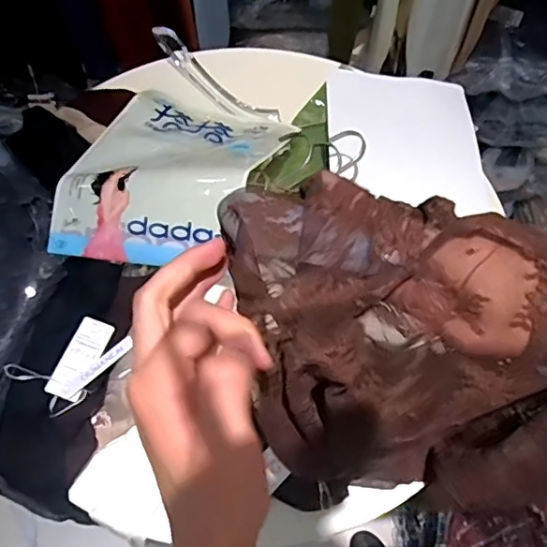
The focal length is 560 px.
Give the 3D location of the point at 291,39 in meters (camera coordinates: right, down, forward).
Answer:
(0.038, -0.483, 1.154)

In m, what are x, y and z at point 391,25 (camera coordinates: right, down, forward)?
(0.214, -0.447, 1.007)

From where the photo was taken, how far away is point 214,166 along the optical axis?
0.64 m

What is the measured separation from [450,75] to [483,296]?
0.94 meters

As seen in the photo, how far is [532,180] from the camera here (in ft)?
4.80

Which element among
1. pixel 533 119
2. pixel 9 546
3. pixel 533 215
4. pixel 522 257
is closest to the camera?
pixel 522 257

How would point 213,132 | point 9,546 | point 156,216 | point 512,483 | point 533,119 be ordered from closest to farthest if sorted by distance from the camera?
point 512,483
point 156,216
point 213,132
point 533,119
point 9,546

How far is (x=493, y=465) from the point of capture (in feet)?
1.41

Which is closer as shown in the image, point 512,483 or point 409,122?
point 512,483

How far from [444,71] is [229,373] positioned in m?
1.05

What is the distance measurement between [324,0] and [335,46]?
0.10 meters

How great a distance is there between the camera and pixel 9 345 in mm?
620

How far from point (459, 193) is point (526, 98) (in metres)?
0.60

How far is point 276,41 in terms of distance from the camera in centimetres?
115.1

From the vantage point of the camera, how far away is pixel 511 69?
113.2 centimetres

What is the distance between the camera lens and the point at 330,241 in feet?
1.01

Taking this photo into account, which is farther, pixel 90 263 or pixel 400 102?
pixel 400 102

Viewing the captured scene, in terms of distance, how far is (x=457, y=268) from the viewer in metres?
0.29

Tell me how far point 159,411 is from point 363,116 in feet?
2.05

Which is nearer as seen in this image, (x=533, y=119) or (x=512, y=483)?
(x=512, y=483)

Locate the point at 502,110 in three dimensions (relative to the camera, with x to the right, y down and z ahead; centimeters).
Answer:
(51.1, -36.3, 124.7)

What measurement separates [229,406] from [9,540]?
2.27m

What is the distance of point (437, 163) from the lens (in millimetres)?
768
